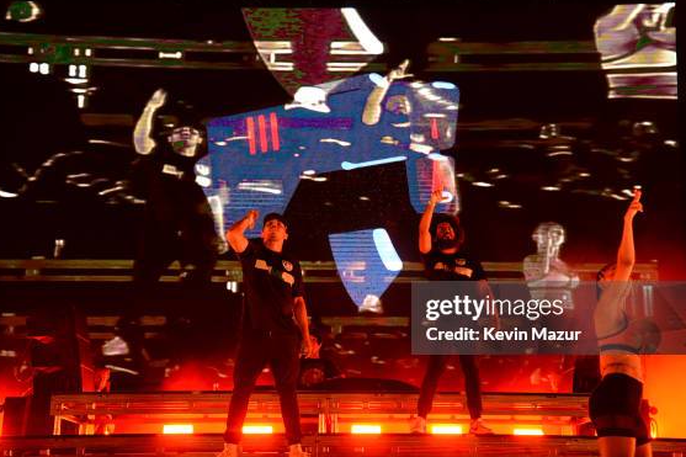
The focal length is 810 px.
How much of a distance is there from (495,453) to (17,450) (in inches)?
120

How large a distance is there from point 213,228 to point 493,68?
351 cm

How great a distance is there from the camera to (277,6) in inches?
354

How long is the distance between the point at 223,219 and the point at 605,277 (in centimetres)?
545

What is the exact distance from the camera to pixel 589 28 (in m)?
8.96

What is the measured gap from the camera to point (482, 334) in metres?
7.98

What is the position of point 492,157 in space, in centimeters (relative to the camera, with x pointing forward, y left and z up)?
(879, -161, 77)

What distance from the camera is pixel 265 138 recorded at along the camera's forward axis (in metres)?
8.84

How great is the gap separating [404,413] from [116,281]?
3.97 metres

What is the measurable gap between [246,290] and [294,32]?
4.68 metres

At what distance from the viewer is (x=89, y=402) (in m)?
5.85

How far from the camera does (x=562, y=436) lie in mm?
5274

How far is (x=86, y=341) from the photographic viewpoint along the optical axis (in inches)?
288

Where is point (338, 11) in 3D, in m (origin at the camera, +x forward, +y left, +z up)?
(9.00, 0.05, 2.39)

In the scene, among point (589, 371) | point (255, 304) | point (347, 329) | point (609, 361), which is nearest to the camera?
point (609, 361)

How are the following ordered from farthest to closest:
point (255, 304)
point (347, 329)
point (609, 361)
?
1. point (347, 329)
2. point (255, 304)
3. point (609, 361)

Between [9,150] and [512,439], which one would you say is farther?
[9,150]

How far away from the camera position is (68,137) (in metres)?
8.82

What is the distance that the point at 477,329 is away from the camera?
25.2ft

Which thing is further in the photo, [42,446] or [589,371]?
[589,371]

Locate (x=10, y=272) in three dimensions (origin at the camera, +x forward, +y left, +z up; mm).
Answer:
(8570, 3503, -467)

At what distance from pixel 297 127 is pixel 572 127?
2.98 meters

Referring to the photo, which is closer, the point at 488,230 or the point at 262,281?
the point at 262,281
